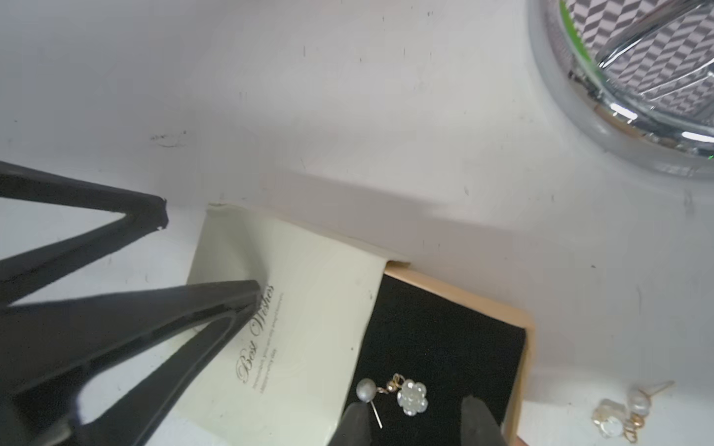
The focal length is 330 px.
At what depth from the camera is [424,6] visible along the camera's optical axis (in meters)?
0.171

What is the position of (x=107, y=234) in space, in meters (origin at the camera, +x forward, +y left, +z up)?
(0.170, 0.121, -0.005)

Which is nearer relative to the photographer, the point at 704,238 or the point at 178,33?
the point at 704,238

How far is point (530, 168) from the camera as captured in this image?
0.145 meters

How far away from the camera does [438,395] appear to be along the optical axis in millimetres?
117

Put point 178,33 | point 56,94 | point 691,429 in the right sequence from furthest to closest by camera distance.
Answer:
point 56,94 → point 178,33 → point 691,429

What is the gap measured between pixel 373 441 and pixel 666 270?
0.131m

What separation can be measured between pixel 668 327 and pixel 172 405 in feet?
0.619

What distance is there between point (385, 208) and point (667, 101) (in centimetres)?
12.2

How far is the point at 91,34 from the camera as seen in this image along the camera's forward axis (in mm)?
251

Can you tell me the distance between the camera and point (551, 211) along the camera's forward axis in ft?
0.461

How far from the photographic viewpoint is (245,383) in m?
0.146

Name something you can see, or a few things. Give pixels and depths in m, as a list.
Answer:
- earrings (410,397): 0.120 m

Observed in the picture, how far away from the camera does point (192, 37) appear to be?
0.219 m

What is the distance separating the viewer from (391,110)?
170 mm

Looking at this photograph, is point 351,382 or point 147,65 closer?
point 351,382

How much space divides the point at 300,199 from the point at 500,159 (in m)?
0.102

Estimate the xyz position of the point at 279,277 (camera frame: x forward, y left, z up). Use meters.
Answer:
(0.146, 0.033, -0.022)
